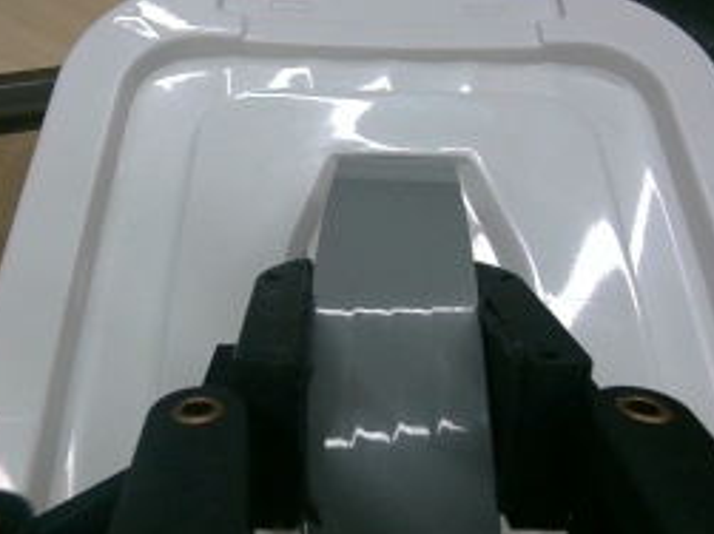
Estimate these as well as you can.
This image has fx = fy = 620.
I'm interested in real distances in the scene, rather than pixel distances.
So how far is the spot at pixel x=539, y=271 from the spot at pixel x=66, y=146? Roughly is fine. 12 cm
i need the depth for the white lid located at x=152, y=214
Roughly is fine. 15 cm
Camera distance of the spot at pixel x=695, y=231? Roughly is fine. 15 cm
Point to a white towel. not visible
